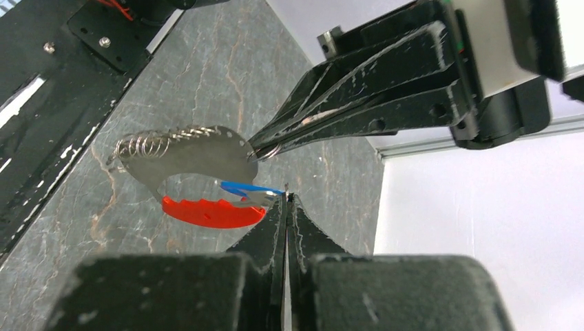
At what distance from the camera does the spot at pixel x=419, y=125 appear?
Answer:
159 mm.
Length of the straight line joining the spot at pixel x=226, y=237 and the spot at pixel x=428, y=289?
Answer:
432 mm.
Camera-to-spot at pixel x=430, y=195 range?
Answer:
838 mm.
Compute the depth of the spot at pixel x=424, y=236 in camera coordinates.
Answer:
787 mm.
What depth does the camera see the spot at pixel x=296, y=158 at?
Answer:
594 mm.
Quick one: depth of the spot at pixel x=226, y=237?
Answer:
439 mm.
